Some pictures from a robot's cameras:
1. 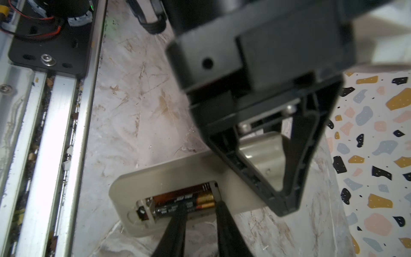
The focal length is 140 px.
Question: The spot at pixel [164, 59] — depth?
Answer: Around 28 cm

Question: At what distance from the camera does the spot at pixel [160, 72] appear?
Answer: Around 27 cm

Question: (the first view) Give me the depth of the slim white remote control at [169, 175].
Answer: Around 10 cm

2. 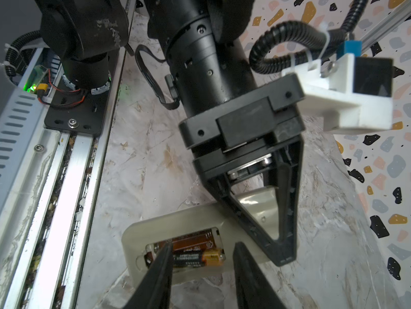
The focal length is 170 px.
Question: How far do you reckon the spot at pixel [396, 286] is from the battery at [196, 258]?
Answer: Around 69 cm

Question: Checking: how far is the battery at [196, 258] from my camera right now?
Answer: Around 12 cm

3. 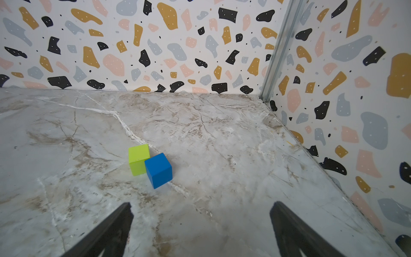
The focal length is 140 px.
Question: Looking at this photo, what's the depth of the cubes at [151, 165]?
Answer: Around 20 cm

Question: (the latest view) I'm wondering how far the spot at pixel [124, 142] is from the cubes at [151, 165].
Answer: Around 11 cm

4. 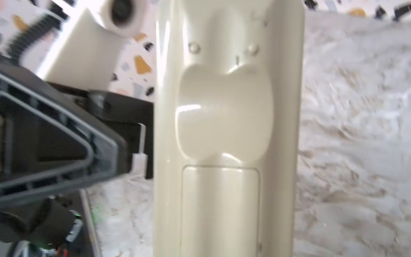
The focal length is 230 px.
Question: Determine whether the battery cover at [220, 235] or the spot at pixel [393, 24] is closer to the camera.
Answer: The battery cover at [220, 235]

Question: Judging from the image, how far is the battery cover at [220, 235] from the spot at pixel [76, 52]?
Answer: Around 16 cm

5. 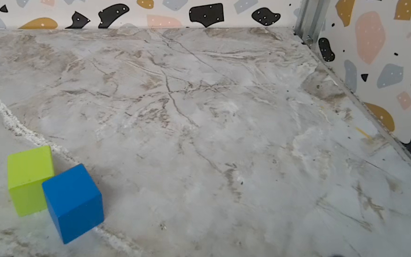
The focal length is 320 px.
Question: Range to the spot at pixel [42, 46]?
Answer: Around 38 cm

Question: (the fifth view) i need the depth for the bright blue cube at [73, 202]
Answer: Around 20 cm

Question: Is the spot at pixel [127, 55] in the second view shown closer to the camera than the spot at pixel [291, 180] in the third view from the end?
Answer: No

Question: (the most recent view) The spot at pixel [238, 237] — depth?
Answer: Around 23 cm

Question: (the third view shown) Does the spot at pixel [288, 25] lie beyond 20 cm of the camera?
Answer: Yes

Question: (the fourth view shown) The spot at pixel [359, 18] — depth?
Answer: Around 55 cm

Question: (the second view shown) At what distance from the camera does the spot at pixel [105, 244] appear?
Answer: Around 23 cm

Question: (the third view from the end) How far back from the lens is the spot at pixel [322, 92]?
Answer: Around 33 cm

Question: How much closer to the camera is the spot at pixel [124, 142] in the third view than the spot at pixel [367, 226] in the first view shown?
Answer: 19 cm

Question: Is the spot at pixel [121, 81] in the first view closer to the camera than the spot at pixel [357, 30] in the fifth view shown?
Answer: Yes

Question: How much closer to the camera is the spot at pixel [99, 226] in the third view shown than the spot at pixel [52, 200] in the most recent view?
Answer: 12 cm

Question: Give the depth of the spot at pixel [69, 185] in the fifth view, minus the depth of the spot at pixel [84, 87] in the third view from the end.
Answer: -25 cm

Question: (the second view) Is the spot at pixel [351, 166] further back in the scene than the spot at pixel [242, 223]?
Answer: Yes

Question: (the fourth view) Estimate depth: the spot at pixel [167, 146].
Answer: Around 7 cm

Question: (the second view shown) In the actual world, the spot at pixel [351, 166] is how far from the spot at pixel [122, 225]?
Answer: Around 73 cm

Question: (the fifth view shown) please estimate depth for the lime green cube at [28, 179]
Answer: Around 20 cm

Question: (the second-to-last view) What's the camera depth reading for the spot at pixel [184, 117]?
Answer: Around 7 cm

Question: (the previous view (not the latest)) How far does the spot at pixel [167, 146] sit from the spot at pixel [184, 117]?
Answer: Around 1 cm

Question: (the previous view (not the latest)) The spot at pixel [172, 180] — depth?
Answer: Around 7 cm

